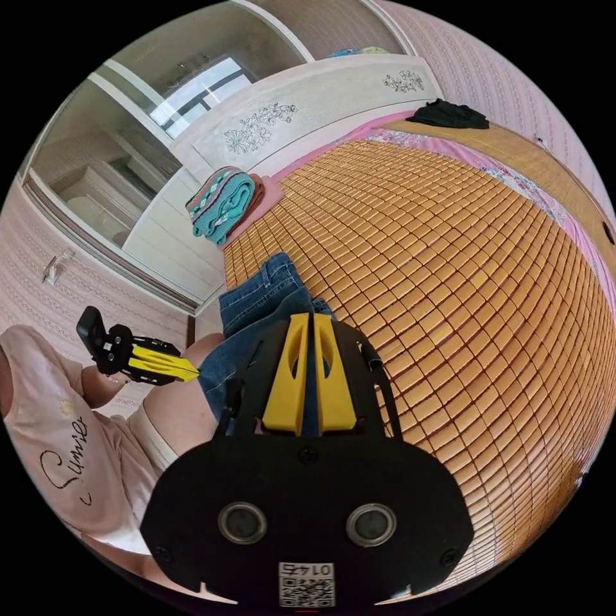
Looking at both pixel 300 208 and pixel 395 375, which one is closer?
pixel 395 375

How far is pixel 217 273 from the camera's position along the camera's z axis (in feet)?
4.379

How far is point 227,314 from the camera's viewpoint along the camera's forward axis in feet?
1.123

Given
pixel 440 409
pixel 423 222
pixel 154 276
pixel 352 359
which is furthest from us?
pixel 154 276

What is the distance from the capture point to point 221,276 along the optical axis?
137.1cm

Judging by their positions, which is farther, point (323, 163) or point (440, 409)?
point (323, 163)

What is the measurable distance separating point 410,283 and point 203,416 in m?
0.484

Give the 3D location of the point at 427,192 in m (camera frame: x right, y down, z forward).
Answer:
(0.269, -0.278, 0.301)

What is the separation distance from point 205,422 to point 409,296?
0.476 metres

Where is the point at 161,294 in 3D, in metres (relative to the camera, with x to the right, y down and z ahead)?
(-1.252, -0.172, 1.221)

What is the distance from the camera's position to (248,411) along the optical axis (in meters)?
0.061

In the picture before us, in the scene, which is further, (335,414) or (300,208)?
(300,208)

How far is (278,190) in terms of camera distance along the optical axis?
52.7 centimetres

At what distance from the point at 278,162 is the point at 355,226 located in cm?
76.7

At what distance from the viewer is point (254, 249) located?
1.616ft

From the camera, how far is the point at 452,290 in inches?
8.54

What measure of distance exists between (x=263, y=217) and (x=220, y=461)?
2.208 ft

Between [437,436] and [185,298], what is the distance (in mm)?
1801

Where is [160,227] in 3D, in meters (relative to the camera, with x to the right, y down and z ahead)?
(-0.987, -0.582, 0.871)

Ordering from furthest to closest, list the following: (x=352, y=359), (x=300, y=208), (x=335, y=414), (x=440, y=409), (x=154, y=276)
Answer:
(x=154, y=276) → (x=300, y=208) → (x=440, y=409) → (x=352, y=359) → (x=335, y=414)

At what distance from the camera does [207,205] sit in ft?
1.662

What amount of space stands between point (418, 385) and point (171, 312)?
1.740 metres

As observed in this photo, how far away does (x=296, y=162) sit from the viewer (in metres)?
0.728
